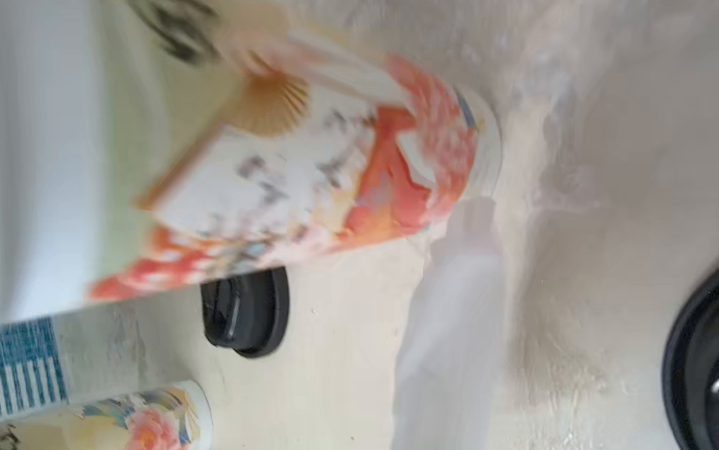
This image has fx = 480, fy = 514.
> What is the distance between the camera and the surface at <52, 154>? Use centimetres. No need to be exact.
8 centimetres
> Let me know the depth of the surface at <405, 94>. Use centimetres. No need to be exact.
15 centimetres
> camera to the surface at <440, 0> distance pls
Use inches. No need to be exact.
9 inches
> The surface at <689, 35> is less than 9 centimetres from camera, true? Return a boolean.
False
